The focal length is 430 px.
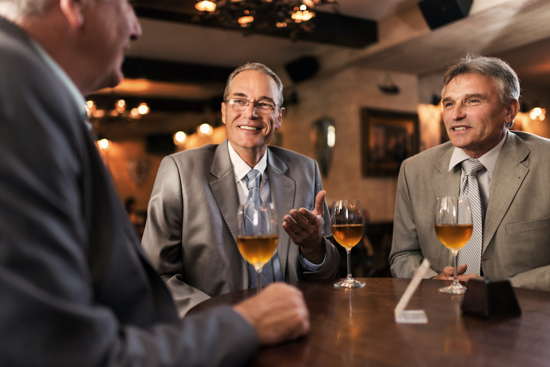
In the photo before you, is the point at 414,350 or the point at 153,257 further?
the point at 153,257

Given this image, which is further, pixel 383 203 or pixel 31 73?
pixel 383 203

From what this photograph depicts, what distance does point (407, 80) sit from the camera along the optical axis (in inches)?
275

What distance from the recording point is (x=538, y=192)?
5.79 ft

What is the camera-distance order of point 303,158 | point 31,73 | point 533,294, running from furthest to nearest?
point 303,158 → point 533,294 → point 31,73

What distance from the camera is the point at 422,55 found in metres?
6.02

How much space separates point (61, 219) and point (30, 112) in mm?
160

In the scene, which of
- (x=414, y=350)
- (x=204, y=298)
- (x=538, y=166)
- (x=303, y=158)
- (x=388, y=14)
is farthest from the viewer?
(x=388, y=14)

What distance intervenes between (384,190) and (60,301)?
6.63 metres

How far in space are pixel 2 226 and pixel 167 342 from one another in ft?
0.94

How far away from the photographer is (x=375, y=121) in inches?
262

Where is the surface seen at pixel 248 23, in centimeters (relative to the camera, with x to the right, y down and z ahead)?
(-28, -166, 444)

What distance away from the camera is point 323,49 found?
673 cm

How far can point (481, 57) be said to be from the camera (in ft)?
6.34

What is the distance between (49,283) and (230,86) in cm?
156

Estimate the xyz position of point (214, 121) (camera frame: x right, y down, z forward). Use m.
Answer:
(-1.51, -1.55, 10.72)

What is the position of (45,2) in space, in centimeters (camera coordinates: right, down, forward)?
(-39, -31, 73)

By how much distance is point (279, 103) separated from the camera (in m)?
2.08

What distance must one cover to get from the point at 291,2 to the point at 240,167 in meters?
2.64

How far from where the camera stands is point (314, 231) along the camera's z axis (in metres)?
1.49

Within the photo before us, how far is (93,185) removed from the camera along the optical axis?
2.43ft

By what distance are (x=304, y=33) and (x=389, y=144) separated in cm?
237

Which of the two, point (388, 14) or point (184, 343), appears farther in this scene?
point (388, 14)
